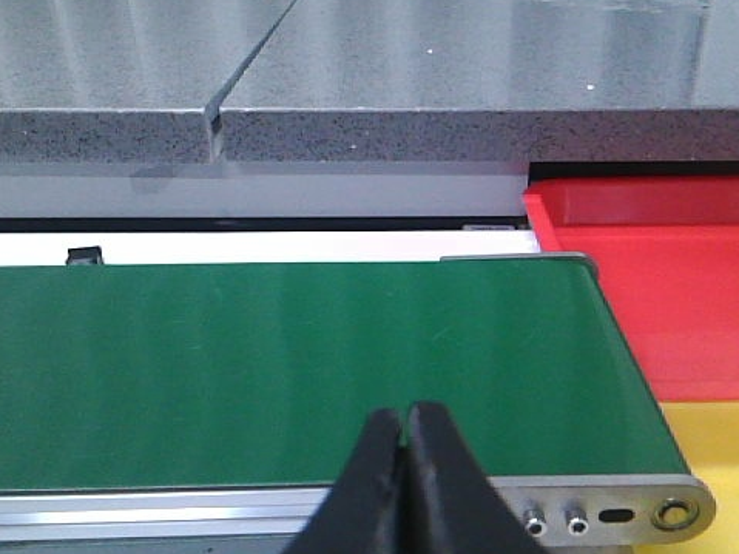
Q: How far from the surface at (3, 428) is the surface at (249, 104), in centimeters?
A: 30
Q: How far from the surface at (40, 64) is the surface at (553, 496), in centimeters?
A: 55
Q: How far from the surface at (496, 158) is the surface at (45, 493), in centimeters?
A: 37
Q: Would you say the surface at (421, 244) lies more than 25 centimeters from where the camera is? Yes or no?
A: Yes
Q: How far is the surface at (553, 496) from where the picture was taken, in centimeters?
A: 25
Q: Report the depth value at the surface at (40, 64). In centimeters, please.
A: 63
